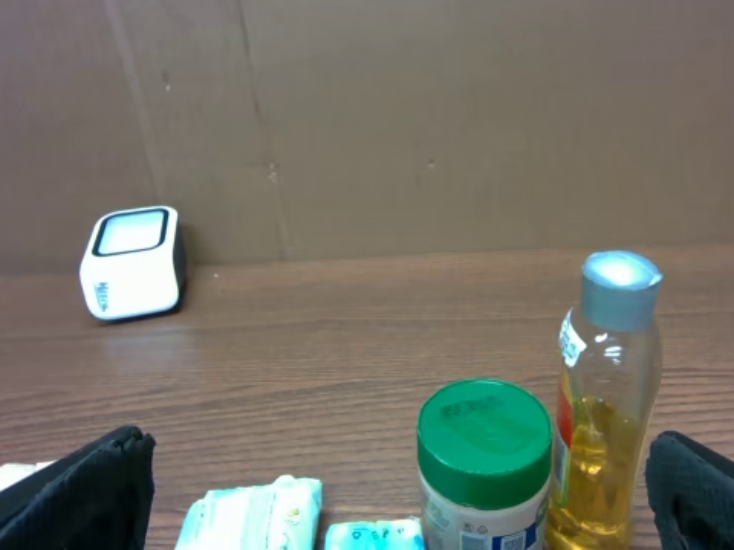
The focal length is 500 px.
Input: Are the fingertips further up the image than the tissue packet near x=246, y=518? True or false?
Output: True.
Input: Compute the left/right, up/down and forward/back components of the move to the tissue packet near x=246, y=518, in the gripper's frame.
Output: 8.6 centimeters left, 15.3 centimeters down, 10.9 centimeters forward.
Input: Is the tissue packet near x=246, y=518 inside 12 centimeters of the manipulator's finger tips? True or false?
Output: False.
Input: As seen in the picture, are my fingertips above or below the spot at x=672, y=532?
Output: Above.
